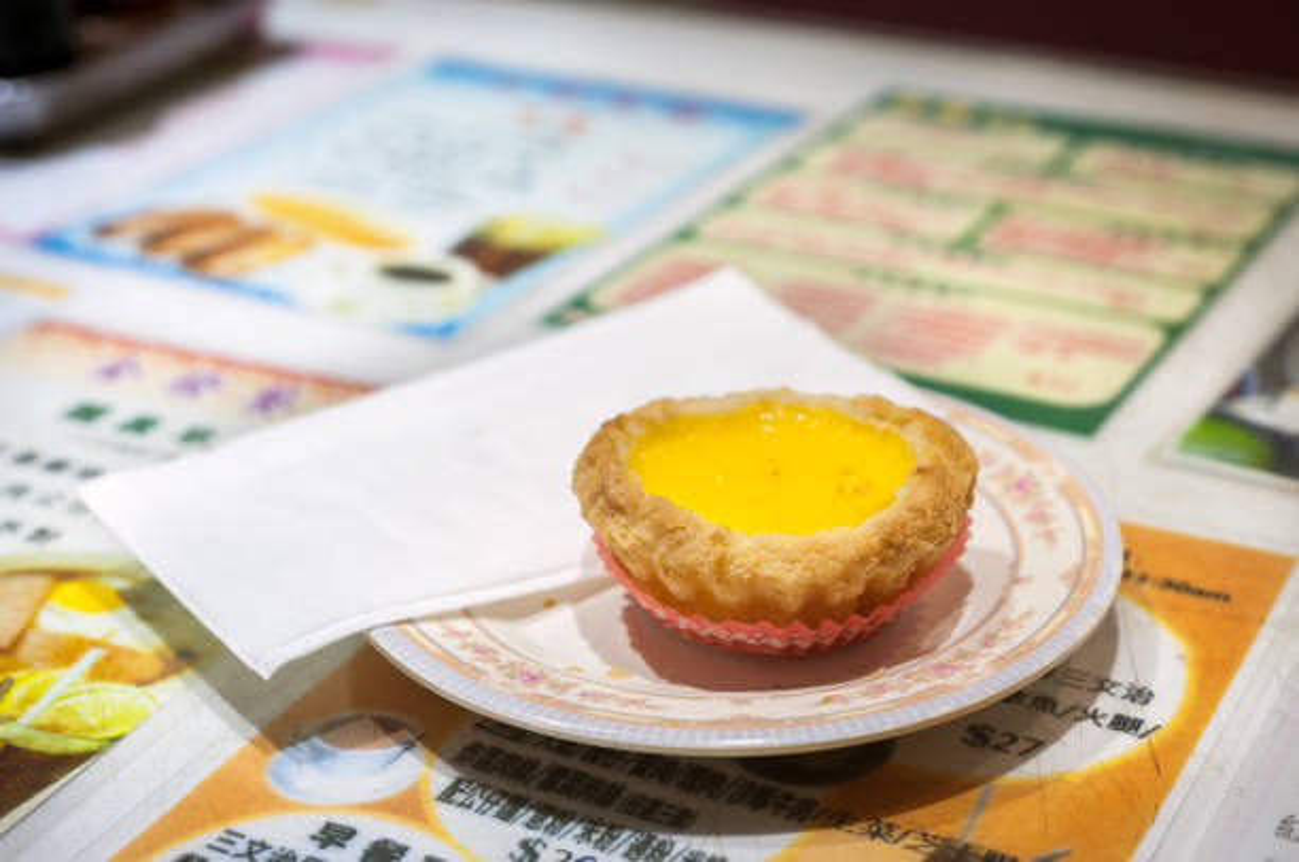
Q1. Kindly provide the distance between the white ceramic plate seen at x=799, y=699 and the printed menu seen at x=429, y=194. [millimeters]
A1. approx. 340mm

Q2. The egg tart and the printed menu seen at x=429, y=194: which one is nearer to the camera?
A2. the egg tart

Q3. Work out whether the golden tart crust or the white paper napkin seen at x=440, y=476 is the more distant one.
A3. the white paper napkin

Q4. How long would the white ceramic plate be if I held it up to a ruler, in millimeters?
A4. approx. 132mm

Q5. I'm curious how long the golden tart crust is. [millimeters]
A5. approx. 68mm

